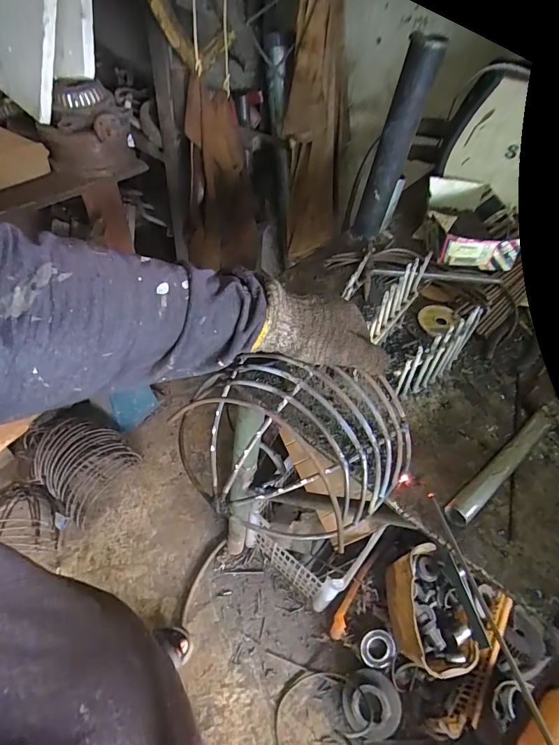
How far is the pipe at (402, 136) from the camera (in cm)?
63.7
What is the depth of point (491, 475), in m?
0.439
